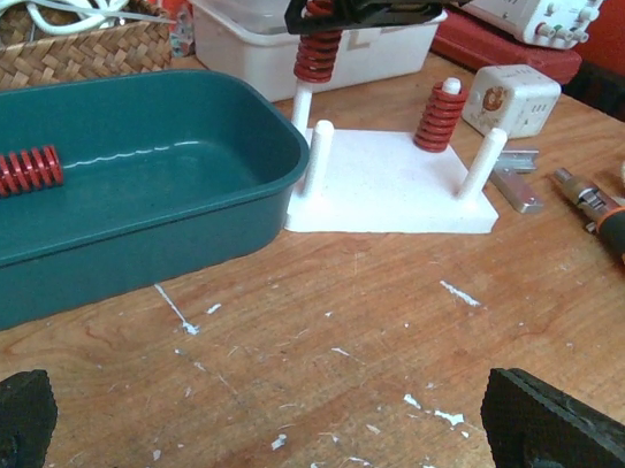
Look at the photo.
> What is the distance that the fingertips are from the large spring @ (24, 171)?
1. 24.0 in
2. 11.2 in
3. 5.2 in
2.
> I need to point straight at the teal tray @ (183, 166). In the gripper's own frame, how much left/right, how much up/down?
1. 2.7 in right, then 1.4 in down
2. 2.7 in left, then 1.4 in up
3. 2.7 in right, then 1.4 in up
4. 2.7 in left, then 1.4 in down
4.
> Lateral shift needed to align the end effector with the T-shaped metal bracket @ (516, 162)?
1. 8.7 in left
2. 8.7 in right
2.
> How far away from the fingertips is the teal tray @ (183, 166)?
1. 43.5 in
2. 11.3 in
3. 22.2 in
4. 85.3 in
2.
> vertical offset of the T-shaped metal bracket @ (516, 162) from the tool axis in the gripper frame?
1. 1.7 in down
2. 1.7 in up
1.
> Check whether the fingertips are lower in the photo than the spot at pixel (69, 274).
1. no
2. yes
2.
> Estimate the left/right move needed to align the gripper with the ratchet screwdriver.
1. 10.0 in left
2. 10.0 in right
2.
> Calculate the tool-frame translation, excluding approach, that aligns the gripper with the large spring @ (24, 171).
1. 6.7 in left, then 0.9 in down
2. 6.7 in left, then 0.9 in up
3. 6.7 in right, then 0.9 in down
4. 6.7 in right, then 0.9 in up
1.
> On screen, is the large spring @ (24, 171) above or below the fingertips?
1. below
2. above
2.
